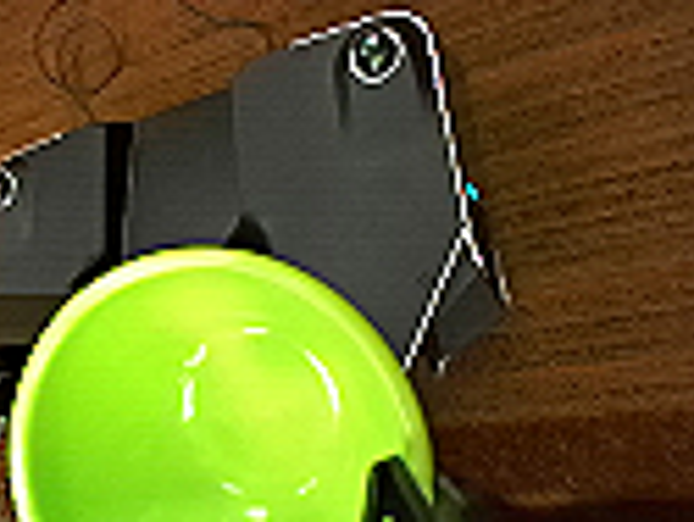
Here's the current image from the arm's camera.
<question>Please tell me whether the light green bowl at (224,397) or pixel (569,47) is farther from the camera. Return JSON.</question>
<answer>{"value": "pixel (569,47)"}</answer>
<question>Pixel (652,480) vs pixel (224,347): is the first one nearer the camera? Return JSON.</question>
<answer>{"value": false}</answer>
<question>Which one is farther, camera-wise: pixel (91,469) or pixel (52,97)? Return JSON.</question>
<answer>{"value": "pixel (52,97)"}</answer>
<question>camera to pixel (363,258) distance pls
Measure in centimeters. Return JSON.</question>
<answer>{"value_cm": 46.9}</answer>
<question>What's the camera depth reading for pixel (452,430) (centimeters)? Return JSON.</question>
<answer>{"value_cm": 72.6}</answer>
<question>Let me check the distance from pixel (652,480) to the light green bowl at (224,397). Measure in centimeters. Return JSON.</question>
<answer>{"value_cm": 70.9}</answer>
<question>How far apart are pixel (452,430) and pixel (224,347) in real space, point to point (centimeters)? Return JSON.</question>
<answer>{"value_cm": 63.4}</answer>
